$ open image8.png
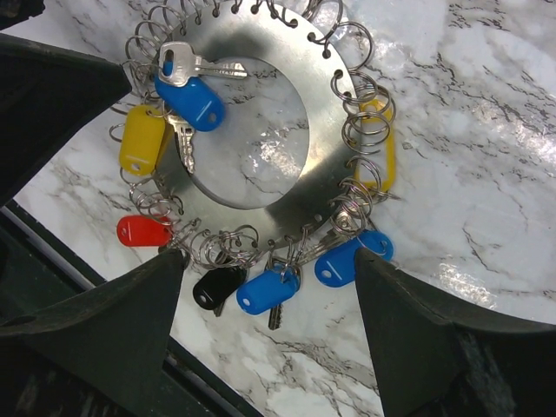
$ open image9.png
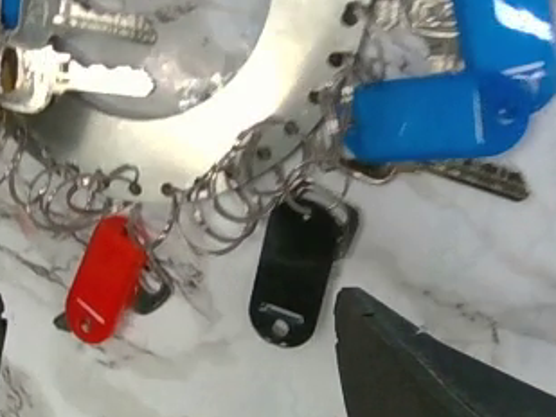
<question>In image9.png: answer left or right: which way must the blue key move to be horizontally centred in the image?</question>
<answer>left</answer>
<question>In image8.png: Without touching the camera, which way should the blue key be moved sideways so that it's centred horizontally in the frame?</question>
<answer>right</answer>
